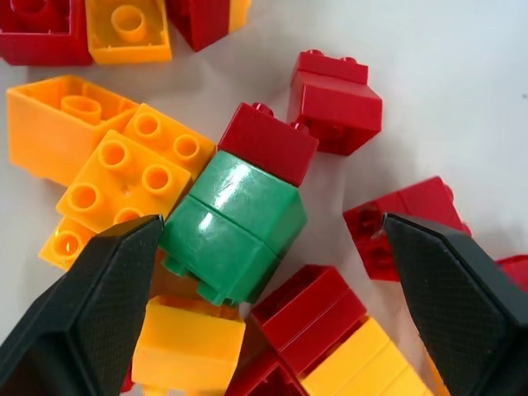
<question>Let me know the length of the red brick. Give it in centimeters. A rough figure will do. Number only.</question>
<answer>3</answer>
<question>Compute the depth of the red brick in camera coordinates. Give it in centimeters. A rough figure will do. Number only.</question>
<answer>10</answer>
<question>Does the red brick stretch wider than 4 cm? Write 1 for yes and 0 for no.</question>
<answer>0</answer>
